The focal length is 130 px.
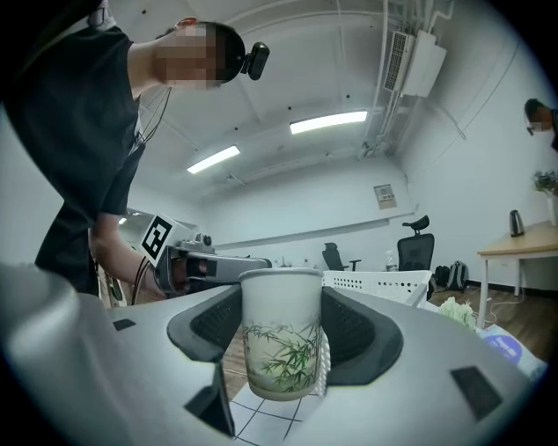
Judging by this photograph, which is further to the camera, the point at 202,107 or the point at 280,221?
the point at 280,221

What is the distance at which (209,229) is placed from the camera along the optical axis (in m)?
3.75

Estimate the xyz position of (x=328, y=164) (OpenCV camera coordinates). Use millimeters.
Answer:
(1234, -1467, 3024)

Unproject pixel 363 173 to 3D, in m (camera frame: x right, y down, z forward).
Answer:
(2.020, -1.174, 2.735)

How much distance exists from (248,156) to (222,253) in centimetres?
268.0

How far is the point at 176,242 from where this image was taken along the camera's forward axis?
16.0 centimetres

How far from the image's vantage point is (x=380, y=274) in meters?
0.29

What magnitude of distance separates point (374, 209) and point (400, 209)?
664 mm

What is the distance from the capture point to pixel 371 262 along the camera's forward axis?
2430mm

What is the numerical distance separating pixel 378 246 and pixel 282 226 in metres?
2.22

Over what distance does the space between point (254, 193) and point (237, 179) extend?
578 millimetres

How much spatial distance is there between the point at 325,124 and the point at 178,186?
152.14 inches

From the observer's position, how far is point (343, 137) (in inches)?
96.60

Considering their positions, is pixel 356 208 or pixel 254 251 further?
pixel 254 251

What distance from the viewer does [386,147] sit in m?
2.44

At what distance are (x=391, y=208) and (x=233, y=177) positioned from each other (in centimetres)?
376.6

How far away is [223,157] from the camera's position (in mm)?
2198

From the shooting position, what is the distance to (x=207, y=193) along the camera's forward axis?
379.1 centimetres

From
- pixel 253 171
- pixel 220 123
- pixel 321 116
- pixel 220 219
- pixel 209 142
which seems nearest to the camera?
pixel 321 116

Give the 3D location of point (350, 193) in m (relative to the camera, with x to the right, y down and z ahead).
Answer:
(1.630, -0.661, 2.765)

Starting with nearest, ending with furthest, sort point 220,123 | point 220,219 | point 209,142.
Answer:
point 220,123 < point 209,142 < point 220,219

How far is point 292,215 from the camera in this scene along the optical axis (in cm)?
308.8

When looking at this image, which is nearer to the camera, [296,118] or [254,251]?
[296,118]
